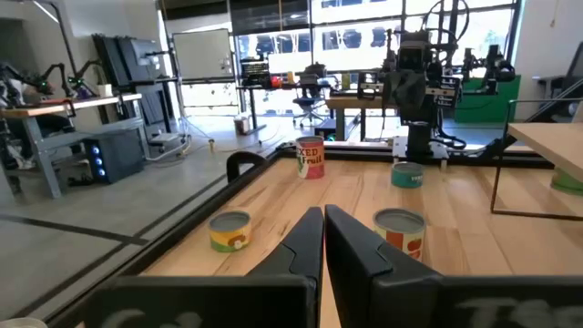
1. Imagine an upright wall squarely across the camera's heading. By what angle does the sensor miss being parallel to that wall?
20°
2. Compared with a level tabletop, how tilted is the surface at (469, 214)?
0°
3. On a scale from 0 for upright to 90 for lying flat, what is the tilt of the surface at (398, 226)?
85°
